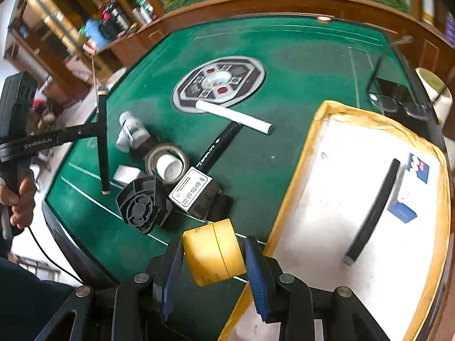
To put the black stick located at (102, 157) on the opposite side of the black pen located at (218, 144) in the camera's view, should it be moved left or right?
Answer:
right
To slide the black bar located at (373, 208) until it touches the white tube located at (234, 116), which way, left or right, must the black bar located at (373, 208) be pushed as seen in the image?
Answer:
left
Between the black bar located at (373, 208) and the tape roll located at (167, 160), which would min() with key set to pixel x return, the tape roll located at (167, 160) or the black bar located at (373, 208)?
Answer:
the tape roll
To tow the black stick located at (102, 157) over to the white tube located at (234, 116), which way should the robot drag it, right or left?
Answer:
right
